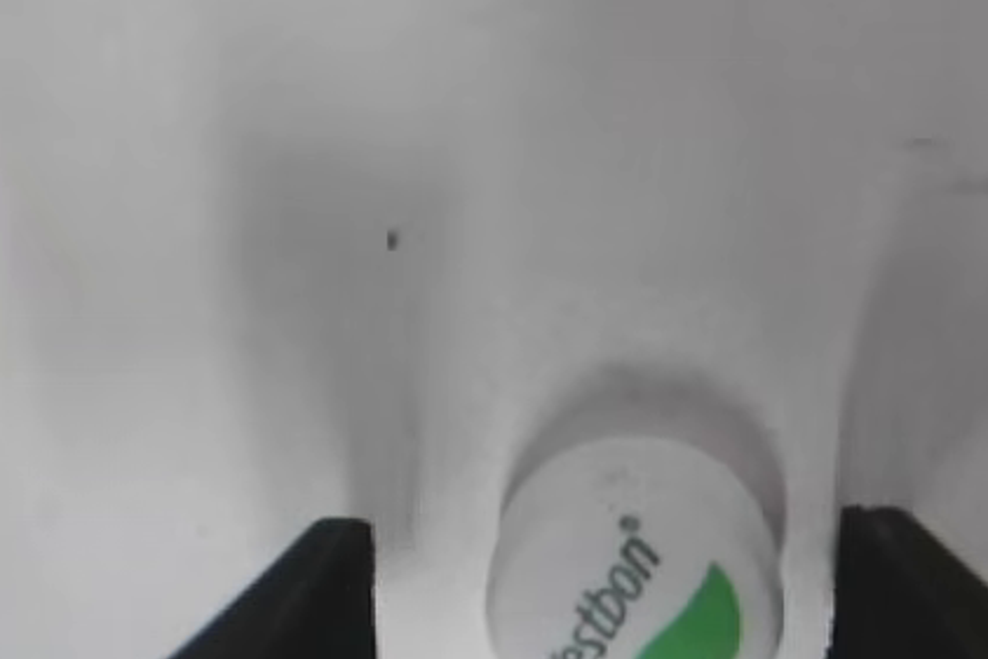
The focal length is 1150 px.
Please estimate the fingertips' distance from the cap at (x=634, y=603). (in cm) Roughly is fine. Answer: 1 cm away.
